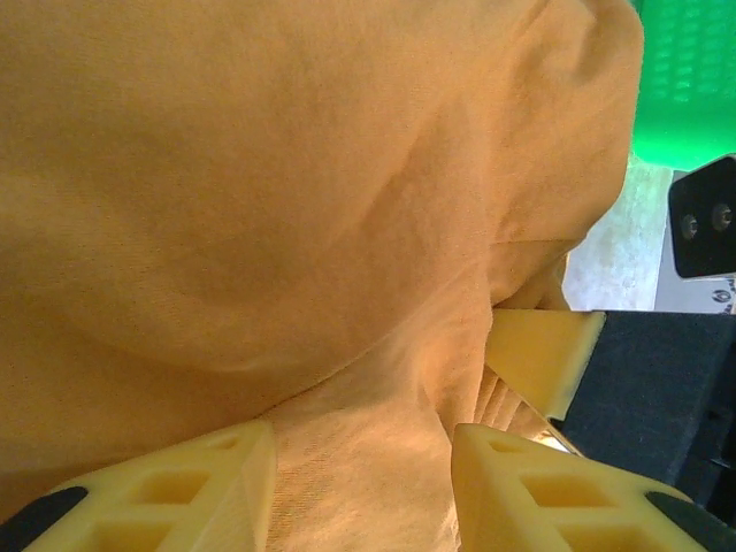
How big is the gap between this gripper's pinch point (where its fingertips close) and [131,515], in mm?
47

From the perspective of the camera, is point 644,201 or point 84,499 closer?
point 84,499

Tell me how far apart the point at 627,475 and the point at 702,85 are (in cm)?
27.0

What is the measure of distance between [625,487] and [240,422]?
0.221 feet

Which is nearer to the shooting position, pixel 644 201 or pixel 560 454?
pixel 560 454

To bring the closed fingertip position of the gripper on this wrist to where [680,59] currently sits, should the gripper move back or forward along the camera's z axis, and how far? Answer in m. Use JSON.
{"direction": "forward", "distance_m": 0.161}

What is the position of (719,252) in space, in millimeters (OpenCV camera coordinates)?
(128, -10, 159)

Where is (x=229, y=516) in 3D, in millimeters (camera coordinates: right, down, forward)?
(-19, 34, 65)

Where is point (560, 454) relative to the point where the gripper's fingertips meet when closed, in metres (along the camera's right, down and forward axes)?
(0.033, -0.005, -0.019)

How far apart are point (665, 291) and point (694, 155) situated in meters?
0.257

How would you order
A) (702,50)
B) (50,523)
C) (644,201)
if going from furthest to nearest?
(644,201) → (702,50) → (50,523)

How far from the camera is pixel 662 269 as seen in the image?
17.59 inches

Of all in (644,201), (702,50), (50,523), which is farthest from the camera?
(644,201)

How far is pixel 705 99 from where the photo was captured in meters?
0.248

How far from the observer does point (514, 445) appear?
0.262ft

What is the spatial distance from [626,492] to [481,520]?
23mm

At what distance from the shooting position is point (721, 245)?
158 mm

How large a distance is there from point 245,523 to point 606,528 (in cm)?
5.3

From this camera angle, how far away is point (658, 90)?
267 millimetres

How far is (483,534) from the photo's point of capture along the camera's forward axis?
0.239 feet

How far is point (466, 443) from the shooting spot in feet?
0.272

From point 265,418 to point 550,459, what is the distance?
0.054m

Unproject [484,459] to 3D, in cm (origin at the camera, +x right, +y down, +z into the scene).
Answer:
(2.0, 2.9, 7.4)

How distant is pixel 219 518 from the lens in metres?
0.060

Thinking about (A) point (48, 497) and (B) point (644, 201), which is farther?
(B) point (644, 201)

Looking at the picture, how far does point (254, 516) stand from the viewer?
78 millimetres

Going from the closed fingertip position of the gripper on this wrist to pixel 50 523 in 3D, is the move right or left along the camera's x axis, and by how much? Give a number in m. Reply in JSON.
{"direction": "left", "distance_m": 0.040}
